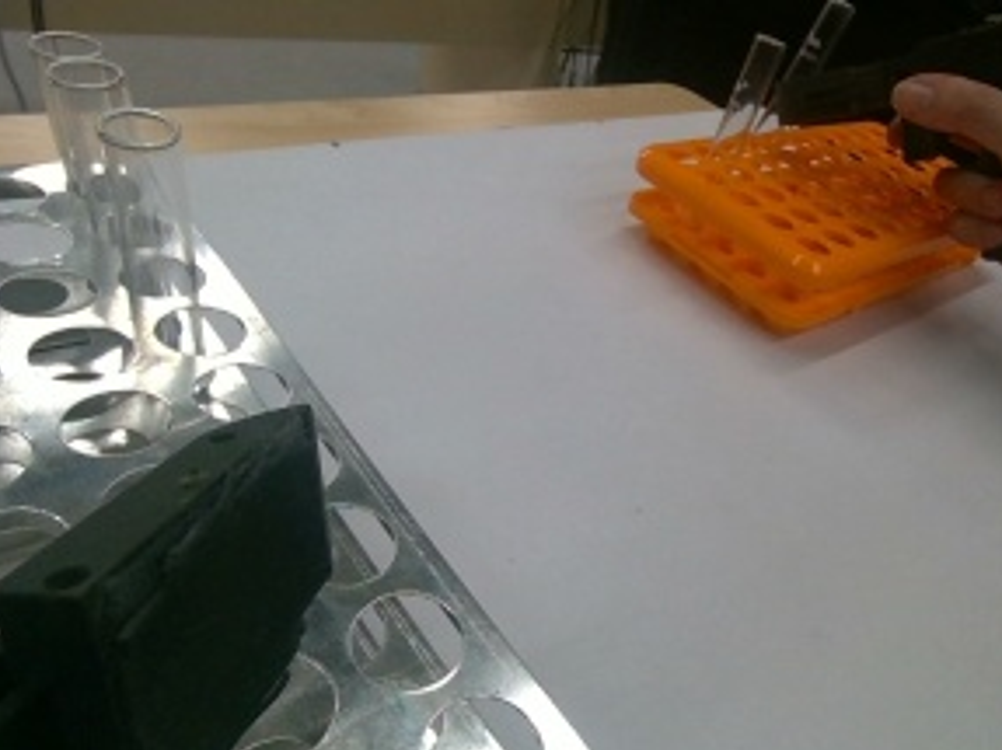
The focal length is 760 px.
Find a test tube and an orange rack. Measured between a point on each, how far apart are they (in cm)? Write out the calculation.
Test tube: at (85, 78), depth ≈ 17.7 cm
Orange rack: at (794, 211), depth ≈ 38.3 cm
Offset across the image ≈ 21.8 cm
Depth offset = 38.3 - 17.7 = 20.6 cm
Straight-line distance = √(offset across the image² + depth offset²) = √(21.8² + 20.6²) = 30.0 cm
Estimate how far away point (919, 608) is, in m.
0.262
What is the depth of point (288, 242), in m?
0.332
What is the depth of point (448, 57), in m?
1.883
